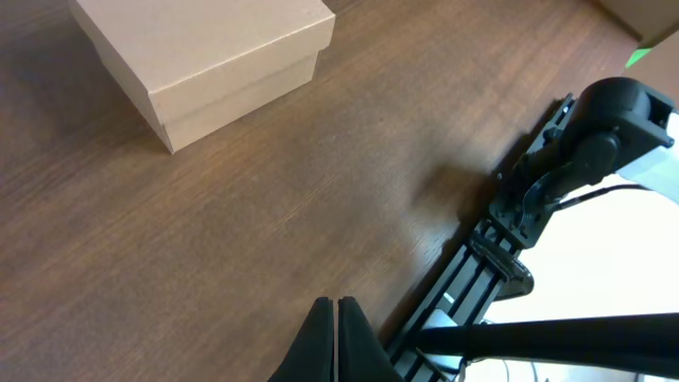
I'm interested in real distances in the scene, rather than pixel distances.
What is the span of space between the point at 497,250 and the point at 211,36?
1.171 ft

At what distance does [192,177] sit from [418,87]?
12.58 inches

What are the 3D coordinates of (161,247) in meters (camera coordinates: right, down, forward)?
(-0.164, 0.051, 0.315)

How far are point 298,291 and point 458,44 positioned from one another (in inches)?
17.81

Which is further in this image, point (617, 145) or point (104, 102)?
point (104, 102)

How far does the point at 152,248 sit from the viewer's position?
31.3 cm

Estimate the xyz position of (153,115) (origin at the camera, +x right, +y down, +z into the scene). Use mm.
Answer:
(-162, -66, 297)

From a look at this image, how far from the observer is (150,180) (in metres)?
0.335

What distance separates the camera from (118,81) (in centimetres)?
35.9

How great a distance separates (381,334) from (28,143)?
38.1cm

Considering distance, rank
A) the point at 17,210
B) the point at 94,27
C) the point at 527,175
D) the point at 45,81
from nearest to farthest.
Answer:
1. the point at 94,27
2. the point at 17,210
3. the point at 45,81
4. the point at 527,175

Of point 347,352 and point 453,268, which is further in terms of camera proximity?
point 453,268

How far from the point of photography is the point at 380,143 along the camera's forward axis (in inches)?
16.77

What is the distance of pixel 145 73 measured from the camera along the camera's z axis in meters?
0.266

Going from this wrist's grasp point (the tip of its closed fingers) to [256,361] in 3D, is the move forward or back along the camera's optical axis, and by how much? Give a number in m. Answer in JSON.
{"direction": "forward", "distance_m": 0.205}

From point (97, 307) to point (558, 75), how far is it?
2.331ft

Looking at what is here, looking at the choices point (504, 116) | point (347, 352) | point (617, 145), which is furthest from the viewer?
point (504, 116)

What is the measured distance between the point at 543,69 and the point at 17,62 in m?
0.714

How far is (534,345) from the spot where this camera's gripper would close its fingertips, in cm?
18.1

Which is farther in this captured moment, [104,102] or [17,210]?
[104,102]

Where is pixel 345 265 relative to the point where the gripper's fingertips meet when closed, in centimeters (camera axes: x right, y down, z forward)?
(0.6, 4.2, 25.9)

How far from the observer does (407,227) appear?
39.1cm

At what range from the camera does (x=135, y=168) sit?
1.105 feet

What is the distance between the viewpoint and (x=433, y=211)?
0.408 meters

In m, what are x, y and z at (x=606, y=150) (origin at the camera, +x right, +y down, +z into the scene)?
(0.251, -0.039, 0.321)

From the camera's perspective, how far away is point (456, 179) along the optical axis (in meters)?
0.436

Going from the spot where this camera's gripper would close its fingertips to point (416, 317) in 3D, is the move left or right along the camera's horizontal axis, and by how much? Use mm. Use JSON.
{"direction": "right", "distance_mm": 75}
